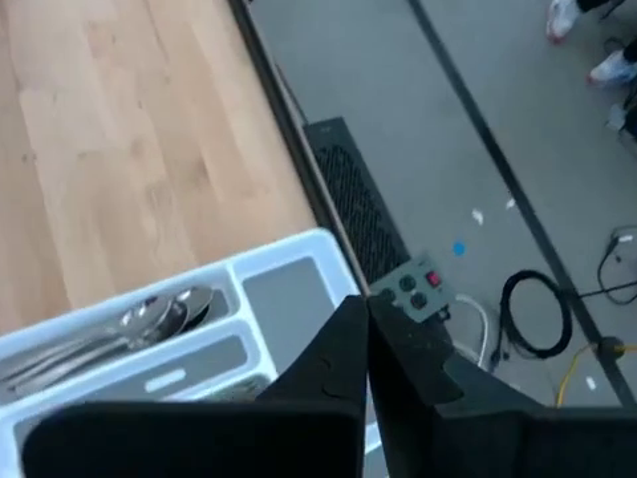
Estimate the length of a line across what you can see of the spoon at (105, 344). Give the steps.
Actual span ≈ 18.1 cm
Edge pixels: (12, 391), (185, 305)
Span in pixels = √((185 − 12)² + (391 − 305)²) = 193 px
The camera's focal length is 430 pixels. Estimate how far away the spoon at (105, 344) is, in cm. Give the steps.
Distance from the camera = focal length × actual span ÷ span in pixels = 430 × 18.1 ÷ 193 = 40.3 cm
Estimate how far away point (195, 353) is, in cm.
47.2
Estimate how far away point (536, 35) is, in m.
2.159
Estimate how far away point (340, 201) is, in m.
0.896
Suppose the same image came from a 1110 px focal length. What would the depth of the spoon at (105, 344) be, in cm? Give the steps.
Distance from the camera = focal length × actual span ÷ span in pixels = 1110 × 18.1 ÷ 193 = 104.1 cm
